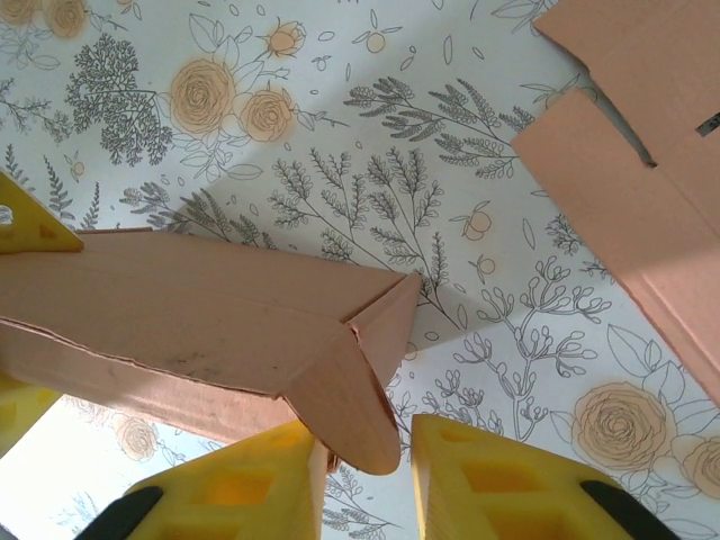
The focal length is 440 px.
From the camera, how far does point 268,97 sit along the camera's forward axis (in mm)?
225

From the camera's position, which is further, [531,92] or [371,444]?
[531,92]

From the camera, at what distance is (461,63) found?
0.654ft

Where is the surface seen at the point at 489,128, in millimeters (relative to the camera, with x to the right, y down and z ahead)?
(57, -64, 198)

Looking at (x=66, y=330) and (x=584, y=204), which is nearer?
(x=66, y=330)

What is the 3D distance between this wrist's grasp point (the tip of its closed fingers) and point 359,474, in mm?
147

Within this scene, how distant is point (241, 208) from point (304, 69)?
0.078 metres

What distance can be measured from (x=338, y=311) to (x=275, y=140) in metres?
0.134

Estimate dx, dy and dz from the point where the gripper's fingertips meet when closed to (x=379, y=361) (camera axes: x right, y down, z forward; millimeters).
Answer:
(4, -5, 55)

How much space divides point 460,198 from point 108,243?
6.07 inches

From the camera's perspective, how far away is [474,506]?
0.058 meters

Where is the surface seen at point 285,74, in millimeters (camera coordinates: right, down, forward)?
(-40, -99, 222)

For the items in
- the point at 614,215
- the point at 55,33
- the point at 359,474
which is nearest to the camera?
the point at 614,215

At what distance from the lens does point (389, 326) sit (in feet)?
0.504

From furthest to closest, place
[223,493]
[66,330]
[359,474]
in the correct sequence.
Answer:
[359,474], [66,330], [223,493]

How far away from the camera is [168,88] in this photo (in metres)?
0.240

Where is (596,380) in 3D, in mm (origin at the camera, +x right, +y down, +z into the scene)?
(102, 49, 191)

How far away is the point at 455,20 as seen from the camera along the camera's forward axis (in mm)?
199

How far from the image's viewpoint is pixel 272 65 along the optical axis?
224 mm

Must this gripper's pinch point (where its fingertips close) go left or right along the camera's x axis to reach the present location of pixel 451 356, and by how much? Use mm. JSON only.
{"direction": "right", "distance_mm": 40}

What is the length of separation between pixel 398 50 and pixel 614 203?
11.9 cm

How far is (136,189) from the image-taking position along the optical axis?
0.817ft

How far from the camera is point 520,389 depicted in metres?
0.199

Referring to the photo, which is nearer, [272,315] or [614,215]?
[272,315]

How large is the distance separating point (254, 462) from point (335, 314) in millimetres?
52

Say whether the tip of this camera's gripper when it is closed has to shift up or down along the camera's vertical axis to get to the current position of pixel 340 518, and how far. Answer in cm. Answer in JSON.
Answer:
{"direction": "down", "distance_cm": 9.3}

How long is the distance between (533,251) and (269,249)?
12.9cm
